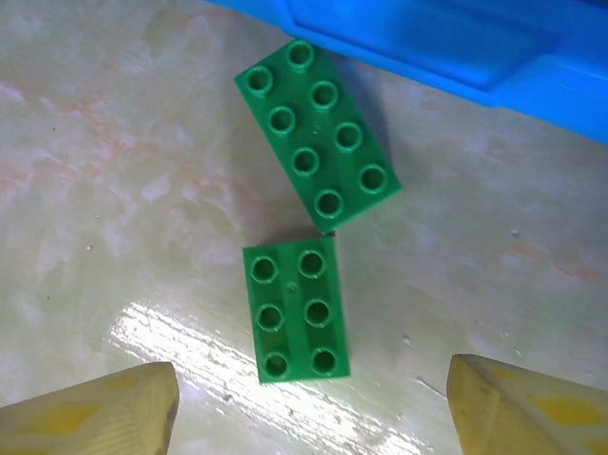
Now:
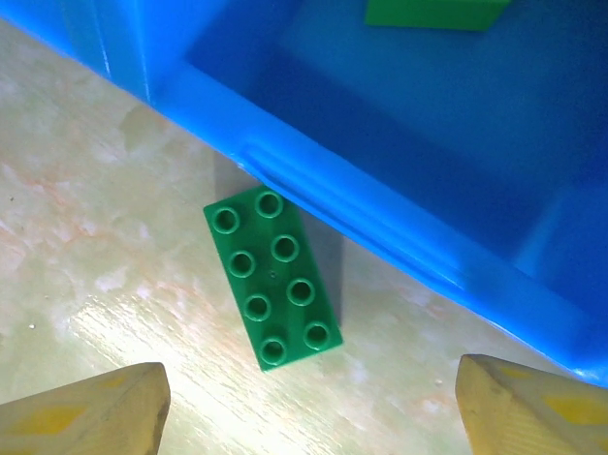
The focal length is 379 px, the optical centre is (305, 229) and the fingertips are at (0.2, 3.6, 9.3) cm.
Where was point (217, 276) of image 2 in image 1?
[259, 163]
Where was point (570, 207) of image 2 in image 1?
out of view
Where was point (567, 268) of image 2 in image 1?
out of view
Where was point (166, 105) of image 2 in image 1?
out of view
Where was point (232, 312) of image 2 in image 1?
[280, 196]
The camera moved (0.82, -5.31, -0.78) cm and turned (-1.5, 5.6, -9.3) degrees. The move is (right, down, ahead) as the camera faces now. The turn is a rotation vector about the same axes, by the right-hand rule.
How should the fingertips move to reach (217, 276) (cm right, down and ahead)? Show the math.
Match in image 1: (259, 163)
Lens distortion: small
With the camera's turn undone = (259, 163) rotated by (1.5, -5.6, 9.3) degrees = (233, 142)
Parallax in y = 142 − 276 = -134 px
Pixels from centre = 142 − 229 = -87 px
Depth = (focal length × move down − pixels from centre × move ahead) ÷ parallax = (379 × (-5.31) − (-87) × (-0.78)) ÷ (-134) = (-2012.49 − 67.86) ÷ (-134) = -2080.35 ÷ (-134) = 15.5 cm
Right of the camera = (x − centre x) × depth ÷ focal length = (217 − 305) × 15.5 ÷ 379 = -3.6 cm
Down from the camera = (y − centre y) × depth ÷ focal length = (276 − 229) × 15.5 ÷ 379 = 1.9 cm
Offset = (right, down, depth) − fingertips = (-3.6, 1.9, 15.5) − (0.2, 3.6, 9.3) = (-3.8, -1.7, 6.2) cm
If I closed now, would that point be between the fingertips? no
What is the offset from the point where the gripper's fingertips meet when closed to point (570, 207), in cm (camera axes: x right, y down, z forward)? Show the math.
Match in image 1: out of view, so can't triangulate
Estimated depth ≈ 13.7 cm
Right of the camera = (x − centre x) × depth ÷ focal length = (570 − 305) × 13.7 ÷ 379 = 9.6 cm
Down from the camera = (y − centre y) × depth ÷ focal length = (207 − 229) × 13.7 ÷ 379 = -0.8 cm
Offset = (right, down, depth) − fingertips = (9.6, -0.8, 13.7) − (0.2, 3.6, 9.3) = (9.4, -4.4, 4.4) cm
If I closed now, would that point be between the fingertips? no
